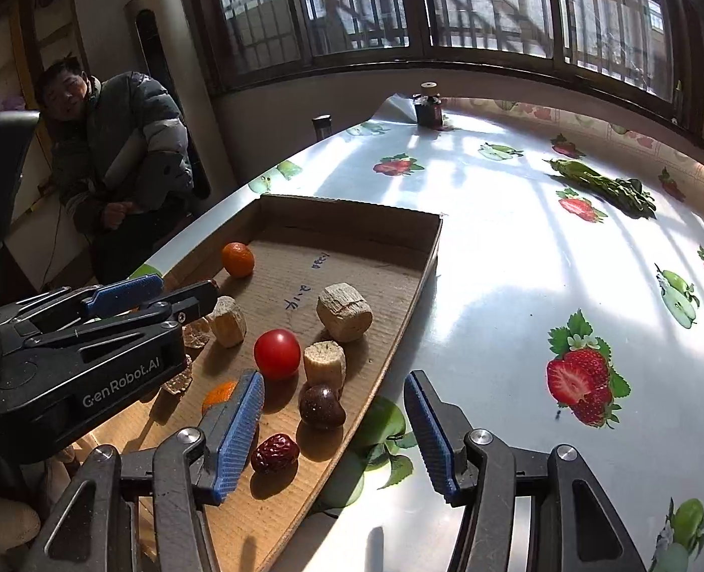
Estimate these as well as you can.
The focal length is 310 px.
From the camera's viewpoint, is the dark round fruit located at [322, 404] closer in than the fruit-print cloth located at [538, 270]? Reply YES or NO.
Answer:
YES.
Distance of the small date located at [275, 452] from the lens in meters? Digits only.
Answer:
0.138
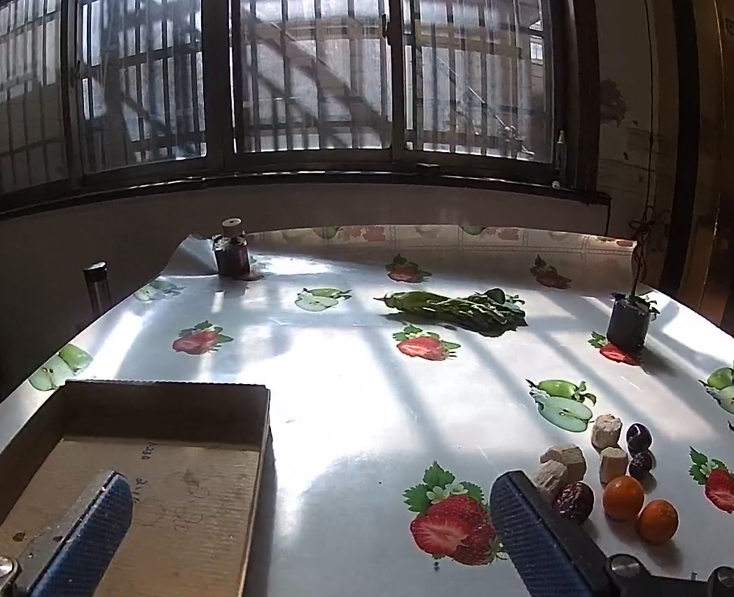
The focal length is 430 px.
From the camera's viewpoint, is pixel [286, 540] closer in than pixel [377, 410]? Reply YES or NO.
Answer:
YES.
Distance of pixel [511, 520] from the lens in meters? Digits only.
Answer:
0.095
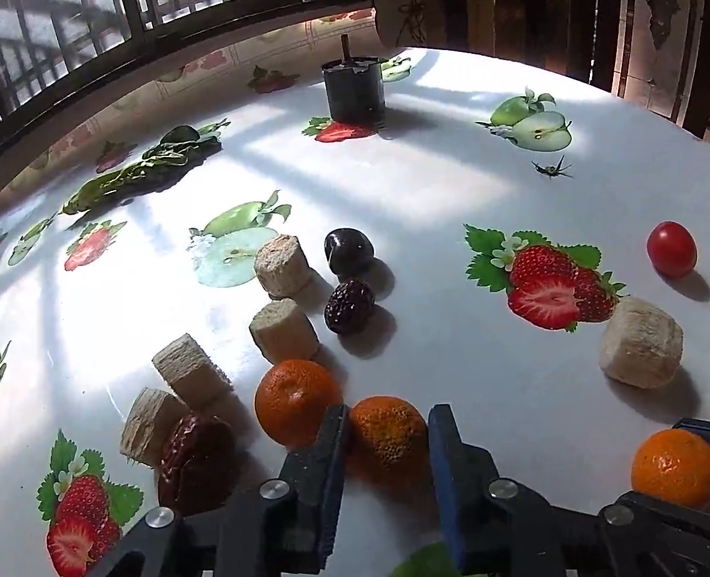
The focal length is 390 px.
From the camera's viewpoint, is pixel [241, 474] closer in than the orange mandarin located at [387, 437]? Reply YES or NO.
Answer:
NO.
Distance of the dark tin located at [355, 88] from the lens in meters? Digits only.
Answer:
0.333
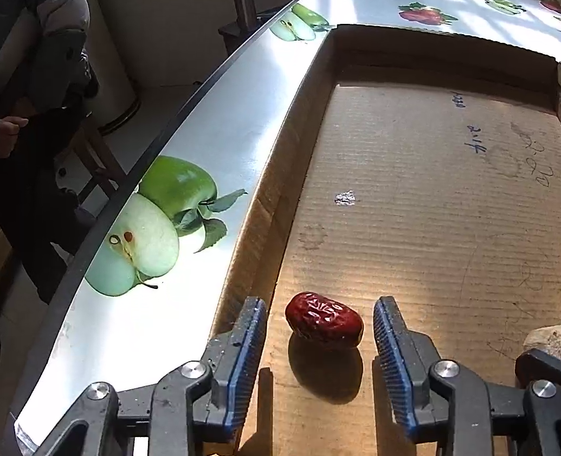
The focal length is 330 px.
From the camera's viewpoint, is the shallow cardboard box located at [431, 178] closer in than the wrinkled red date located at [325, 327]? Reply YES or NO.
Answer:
NO.
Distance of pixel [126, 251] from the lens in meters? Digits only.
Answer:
0.162
